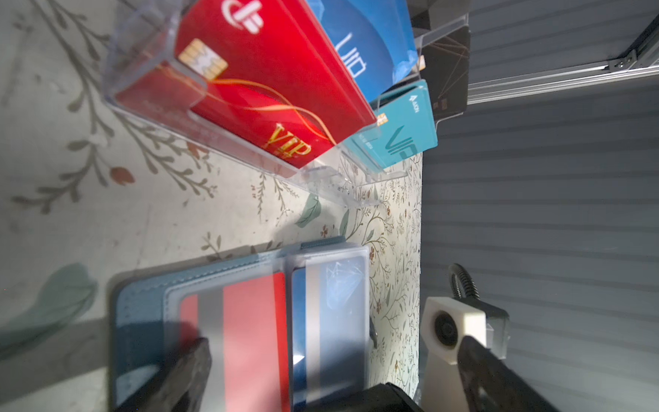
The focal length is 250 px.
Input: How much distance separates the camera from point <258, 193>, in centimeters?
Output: 13.3 centimeters.
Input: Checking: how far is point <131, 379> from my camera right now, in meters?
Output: 0.081 meters.
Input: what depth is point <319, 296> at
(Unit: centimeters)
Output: 14.1 centimeters.
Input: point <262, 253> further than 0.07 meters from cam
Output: Yes.
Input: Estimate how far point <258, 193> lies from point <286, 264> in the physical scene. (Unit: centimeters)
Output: 3.9 centimeters.
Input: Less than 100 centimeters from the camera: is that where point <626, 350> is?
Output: Yes.
